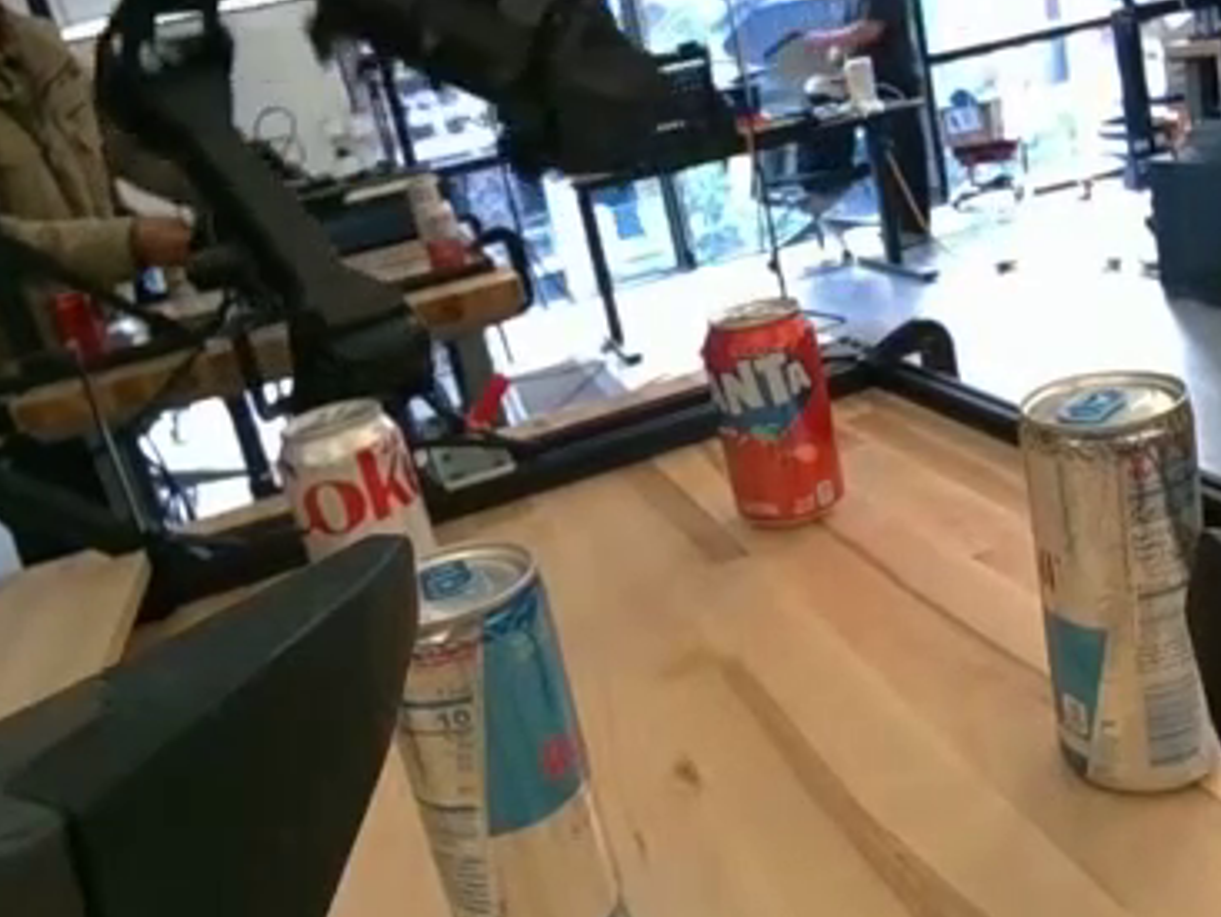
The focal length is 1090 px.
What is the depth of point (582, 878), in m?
0.324
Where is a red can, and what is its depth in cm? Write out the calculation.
Location: (765, 368)
Opposite edges: (751, 306), (797, 521)
Size in pixels = √((797 − 751)² + (521 − 306)²) = 220 px
Actual size ≈ 12.6 cm
Distance = focal length × actual size / size in pixels = 1090 × 12.6 / 220 = 62.4 cm
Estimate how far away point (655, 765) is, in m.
0.437
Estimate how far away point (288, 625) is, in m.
0.085
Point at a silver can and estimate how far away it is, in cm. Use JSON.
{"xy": [1105, 425], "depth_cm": 32.6}
